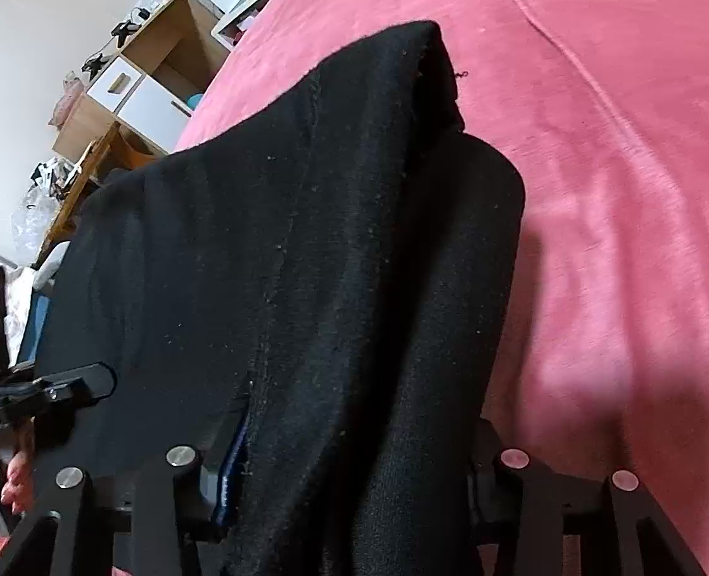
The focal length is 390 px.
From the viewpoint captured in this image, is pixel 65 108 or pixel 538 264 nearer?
pixel 538 264

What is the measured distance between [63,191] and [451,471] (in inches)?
65.23

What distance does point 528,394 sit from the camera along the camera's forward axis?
0.108m

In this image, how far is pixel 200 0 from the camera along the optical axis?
154.7 cm

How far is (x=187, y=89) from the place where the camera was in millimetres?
1952

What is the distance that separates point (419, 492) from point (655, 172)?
0.132 m

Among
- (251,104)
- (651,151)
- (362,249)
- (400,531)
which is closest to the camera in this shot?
(400,531)

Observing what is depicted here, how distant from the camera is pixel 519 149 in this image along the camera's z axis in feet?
0.478

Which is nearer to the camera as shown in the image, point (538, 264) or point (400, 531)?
point (400, 531)

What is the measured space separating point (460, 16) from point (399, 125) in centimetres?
20.1

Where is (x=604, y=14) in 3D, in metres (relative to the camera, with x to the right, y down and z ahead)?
(0.142, -0.150, 0.141)

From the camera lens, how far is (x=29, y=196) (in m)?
1.138

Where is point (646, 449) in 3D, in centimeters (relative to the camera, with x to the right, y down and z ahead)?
(8.1, 4.5, 7.8)

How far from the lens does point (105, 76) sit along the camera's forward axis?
1148 mm

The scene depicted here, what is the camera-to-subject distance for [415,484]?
0.071 m

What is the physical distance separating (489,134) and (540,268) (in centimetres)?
7.3

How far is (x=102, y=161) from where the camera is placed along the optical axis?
1248 mm

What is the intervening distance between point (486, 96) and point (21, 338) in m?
1.425

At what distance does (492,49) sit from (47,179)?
71.10 inches

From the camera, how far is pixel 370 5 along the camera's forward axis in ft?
1.045

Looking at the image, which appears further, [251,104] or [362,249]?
[251,104]

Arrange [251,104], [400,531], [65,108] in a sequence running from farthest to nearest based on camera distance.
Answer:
[65,108] > [251,104] > [400,531]

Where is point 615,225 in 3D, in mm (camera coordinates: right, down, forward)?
(89, -21, 109)
